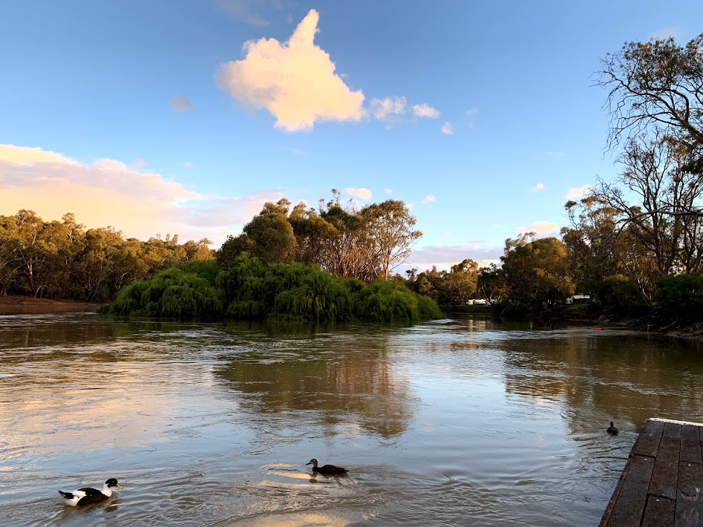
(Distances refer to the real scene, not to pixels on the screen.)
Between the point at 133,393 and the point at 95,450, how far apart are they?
11.5 feet

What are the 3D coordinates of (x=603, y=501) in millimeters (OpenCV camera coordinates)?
(2314, 2182, 4570)

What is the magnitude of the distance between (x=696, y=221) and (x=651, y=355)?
48.3 feet

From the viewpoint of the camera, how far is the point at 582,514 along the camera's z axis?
4.29 metres

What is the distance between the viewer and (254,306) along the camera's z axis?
117ft

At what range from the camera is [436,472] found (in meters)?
5.23

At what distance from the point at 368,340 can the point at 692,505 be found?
18912 mm

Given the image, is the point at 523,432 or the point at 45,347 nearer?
the point at 523,432

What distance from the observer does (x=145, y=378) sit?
422 inches

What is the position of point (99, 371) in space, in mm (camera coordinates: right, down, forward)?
(-5893, 2525, 11570)

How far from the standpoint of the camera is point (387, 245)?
5715 cm

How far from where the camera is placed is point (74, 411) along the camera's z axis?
24.8 ft

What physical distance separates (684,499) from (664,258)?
40.7 metres

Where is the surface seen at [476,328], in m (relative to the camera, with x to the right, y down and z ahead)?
(8.61, 4.50, 34.47)

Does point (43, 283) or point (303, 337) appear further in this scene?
point (43, 283)

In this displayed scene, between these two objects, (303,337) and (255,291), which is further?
(255,291)

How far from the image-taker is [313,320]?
1429 inches

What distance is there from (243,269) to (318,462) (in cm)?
3444

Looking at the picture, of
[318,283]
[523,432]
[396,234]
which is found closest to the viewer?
[523,432]

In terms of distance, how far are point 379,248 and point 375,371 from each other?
45.3 metres

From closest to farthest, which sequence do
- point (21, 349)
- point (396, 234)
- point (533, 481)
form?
point (533, 481) → point (21, 349) → point (396, 234)

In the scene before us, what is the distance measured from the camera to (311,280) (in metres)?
36.4

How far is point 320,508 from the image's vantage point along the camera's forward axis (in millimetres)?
4264
